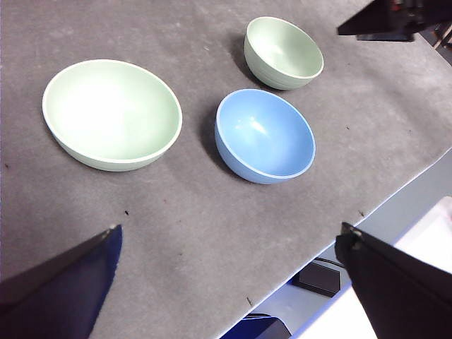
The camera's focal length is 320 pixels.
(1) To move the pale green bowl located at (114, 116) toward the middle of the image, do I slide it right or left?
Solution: right
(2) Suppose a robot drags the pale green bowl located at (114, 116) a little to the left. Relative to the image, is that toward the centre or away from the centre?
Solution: away from the centre
